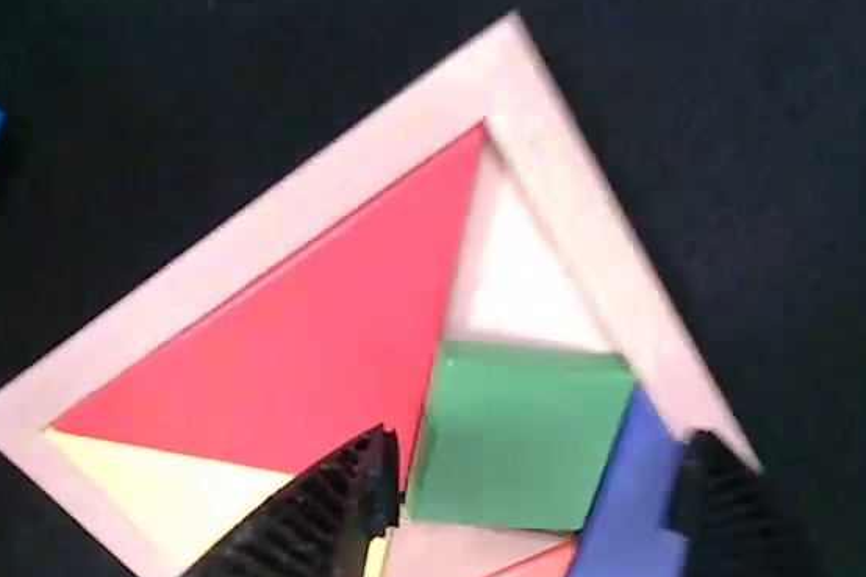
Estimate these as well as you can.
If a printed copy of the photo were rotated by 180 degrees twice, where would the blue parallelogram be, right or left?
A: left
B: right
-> B
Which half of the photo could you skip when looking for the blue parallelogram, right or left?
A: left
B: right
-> A
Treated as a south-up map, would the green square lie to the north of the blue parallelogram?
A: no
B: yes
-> A
